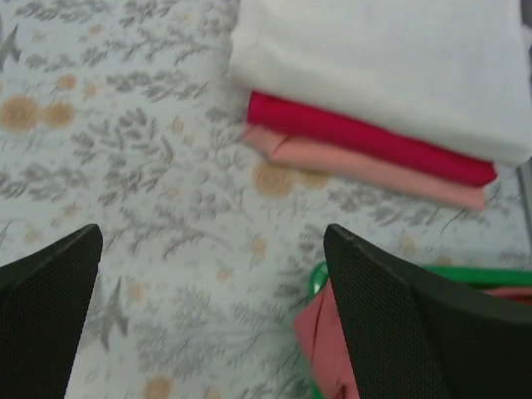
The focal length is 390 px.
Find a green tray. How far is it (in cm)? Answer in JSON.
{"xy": [480, 275], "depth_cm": 29.1}
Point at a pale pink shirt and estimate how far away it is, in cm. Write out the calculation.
Pixel: (364, 166)
Edges: (244, 139), (483, 199)
Size in the image = √((483 - 244)² + (199 - 139)²) = 246 px
True size ≈ 23.0 cm
Distance = focal length · true size / size in the image = 390 · 23.0 / 246 = 36.5 cm
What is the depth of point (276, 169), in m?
0.38
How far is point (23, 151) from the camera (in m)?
0.38
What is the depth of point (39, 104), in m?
0.39
